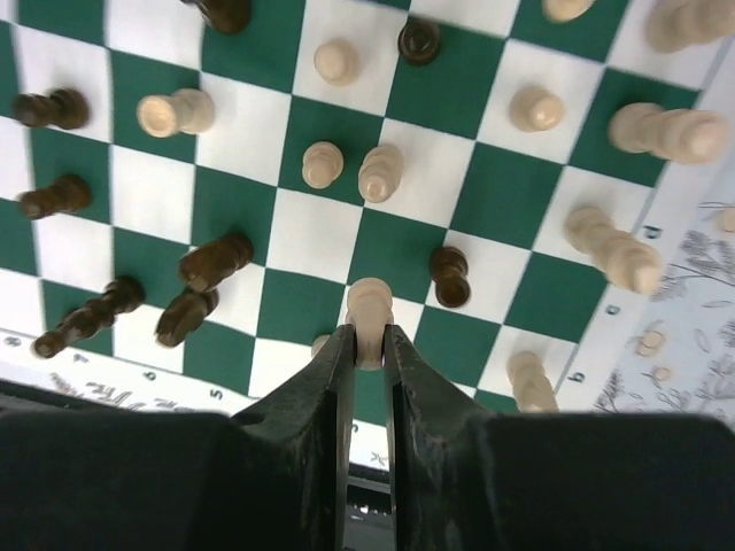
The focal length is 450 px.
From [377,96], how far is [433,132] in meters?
0.026

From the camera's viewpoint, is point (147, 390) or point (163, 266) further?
point (147, 390)

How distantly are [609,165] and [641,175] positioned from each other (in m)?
0.013

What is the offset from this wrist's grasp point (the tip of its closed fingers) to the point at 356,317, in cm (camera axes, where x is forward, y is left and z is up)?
(0.7, 0.4, 0.7)

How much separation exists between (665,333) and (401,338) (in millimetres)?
144

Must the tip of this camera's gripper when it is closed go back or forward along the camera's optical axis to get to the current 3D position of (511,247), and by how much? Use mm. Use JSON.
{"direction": "forward", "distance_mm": 43}

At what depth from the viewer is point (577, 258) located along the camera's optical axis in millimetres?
192

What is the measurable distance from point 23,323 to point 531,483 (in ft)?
0.910

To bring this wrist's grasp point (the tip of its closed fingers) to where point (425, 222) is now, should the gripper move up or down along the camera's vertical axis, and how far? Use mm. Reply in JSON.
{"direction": "up", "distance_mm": 44}

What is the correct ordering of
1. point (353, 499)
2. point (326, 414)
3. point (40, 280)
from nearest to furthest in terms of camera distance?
point (326, 414)
point (40, 280)
point (353, 499)

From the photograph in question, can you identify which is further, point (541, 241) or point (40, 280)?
point (40, 280)

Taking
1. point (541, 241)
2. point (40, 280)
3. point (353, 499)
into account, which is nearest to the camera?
point (541, 241)

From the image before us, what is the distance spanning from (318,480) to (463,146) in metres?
0.147

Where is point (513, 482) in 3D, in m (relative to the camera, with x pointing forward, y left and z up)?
(0.031, -0.010, -0.014)

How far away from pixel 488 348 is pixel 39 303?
224 millimetres

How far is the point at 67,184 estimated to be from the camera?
0.191 m

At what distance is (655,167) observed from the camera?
0.174 meters

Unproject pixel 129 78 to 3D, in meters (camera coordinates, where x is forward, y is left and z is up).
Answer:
(0.178, 0.097, 0.081)

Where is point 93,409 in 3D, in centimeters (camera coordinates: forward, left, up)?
(25.2, 15.8, -7.3)

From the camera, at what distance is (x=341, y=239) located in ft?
0.646

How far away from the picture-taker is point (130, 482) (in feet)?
0.101

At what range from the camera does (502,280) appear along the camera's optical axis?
0.651ft

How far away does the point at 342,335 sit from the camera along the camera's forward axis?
0.134m

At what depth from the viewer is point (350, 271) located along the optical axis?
0.203m

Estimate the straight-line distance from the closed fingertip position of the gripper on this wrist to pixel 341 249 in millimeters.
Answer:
61

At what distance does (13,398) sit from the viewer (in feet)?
0.839
